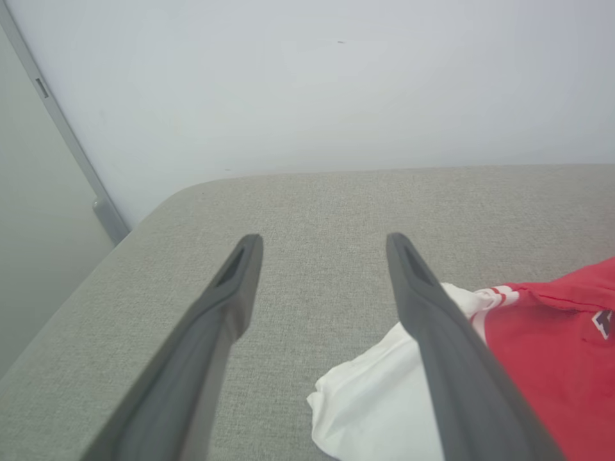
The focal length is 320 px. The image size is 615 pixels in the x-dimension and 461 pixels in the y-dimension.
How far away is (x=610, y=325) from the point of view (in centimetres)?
19.8

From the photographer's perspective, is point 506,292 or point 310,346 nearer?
point 506,292

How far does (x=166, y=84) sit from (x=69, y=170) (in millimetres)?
322

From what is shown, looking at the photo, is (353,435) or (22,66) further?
(22,66)

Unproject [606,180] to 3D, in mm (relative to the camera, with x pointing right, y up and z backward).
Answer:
(381, 63, -356)

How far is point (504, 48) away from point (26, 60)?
893mm

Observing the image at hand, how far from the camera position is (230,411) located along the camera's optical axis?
22.3cm

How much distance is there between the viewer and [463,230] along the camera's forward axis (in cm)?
31.7

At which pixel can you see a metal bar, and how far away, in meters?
[109, 219], 0.850 meters

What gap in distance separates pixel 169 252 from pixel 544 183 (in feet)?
1.555

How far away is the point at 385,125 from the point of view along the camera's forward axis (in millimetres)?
592

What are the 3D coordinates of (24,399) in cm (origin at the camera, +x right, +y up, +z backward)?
(-23.3, -13.9, -26.6)

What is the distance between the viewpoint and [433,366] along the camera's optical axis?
6.6 cm

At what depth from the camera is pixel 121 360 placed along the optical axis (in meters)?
0.274

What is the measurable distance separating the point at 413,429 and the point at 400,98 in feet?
1.737

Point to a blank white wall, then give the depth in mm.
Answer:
(337, 82), 564 mm

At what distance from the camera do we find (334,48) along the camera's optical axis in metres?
0.531

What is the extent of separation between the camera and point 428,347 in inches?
2.76

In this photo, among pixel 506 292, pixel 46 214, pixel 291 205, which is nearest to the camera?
pixel 506 292
